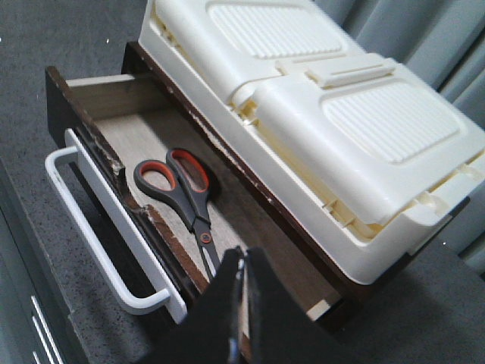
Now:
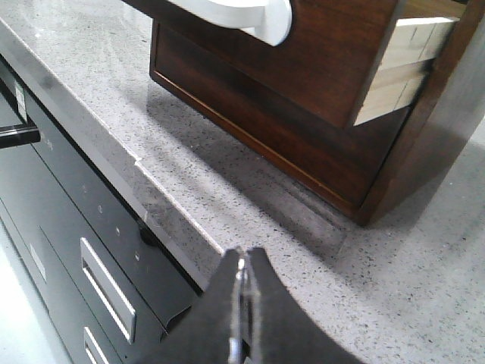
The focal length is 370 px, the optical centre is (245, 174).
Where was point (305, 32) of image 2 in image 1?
hidden
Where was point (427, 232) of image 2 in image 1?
out of view
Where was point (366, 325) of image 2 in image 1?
out of view
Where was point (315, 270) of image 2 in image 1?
out of view
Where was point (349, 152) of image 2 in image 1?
hidden
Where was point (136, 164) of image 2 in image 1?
[69, 317]
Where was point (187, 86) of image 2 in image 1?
hidden
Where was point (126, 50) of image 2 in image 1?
hidden
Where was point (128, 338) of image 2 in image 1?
out of view
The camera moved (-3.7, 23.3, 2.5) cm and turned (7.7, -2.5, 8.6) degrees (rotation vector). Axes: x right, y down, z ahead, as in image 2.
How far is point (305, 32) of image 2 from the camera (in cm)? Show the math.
Match in image 1: hidden, so can't triangulate
Depth by eye ≈ 21.9 cm
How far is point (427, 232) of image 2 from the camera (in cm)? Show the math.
Match in image 1: out of view, so can't triangulate
Depth by eye ≈ 35.1 cm
